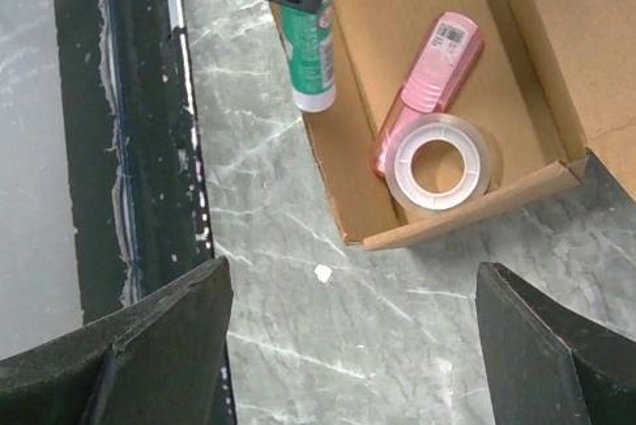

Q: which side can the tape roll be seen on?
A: right
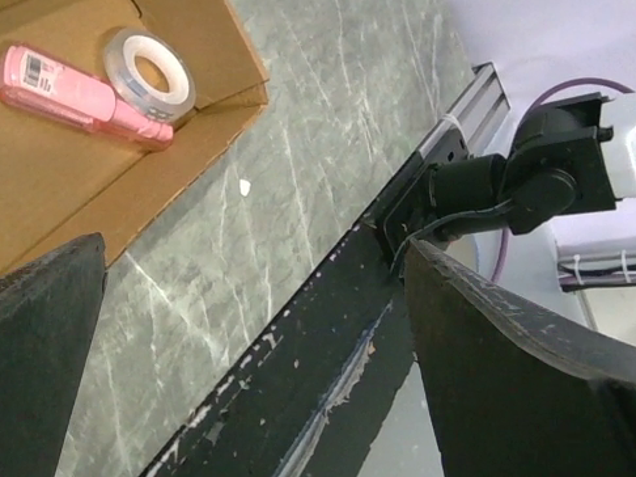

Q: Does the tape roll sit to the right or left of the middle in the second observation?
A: left
